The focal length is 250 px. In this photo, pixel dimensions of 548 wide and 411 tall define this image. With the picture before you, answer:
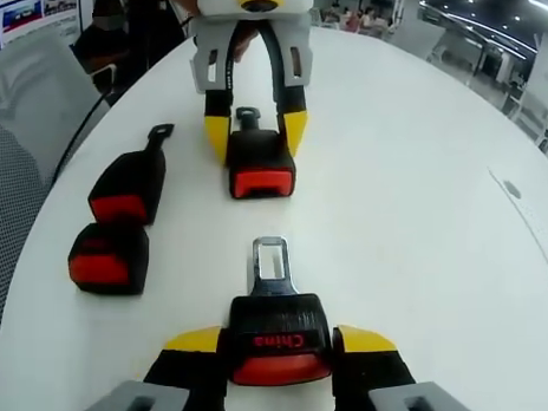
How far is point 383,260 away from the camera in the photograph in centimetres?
17.4

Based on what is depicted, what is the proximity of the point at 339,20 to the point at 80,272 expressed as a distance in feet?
15.25

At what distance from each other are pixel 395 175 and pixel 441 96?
1.485 ft

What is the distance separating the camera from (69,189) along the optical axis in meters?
0.20

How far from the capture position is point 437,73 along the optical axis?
71.7cm

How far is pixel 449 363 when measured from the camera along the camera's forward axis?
115 millimetres

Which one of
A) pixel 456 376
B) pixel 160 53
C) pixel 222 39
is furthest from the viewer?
pixel 160 53

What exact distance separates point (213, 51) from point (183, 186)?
118 millimetres

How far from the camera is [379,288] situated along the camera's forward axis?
0.516 feet

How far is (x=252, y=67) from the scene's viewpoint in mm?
442

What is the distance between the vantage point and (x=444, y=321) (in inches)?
5.45

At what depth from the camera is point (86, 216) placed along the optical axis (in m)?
0.18

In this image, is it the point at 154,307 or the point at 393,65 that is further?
the point at 393,65

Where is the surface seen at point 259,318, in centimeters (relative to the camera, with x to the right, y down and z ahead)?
(-0.7, 5.6, 11.6)

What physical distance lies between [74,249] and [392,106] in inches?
17.84

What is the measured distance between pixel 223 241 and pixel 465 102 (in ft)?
2.55

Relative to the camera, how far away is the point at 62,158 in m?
0.22

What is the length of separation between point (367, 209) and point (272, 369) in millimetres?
157

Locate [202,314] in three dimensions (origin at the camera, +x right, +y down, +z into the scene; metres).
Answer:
(-0.043, 0.065, 0.135)

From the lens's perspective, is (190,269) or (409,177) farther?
(409,177)

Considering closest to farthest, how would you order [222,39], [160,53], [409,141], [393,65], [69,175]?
[222,39], [69,175], [409,141], [393,65], [160,53]

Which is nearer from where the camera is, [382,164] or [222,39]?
[222,39]

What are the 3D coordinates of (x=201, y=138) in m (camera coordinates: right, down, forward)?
(-0.080, -0.075, 0.265)
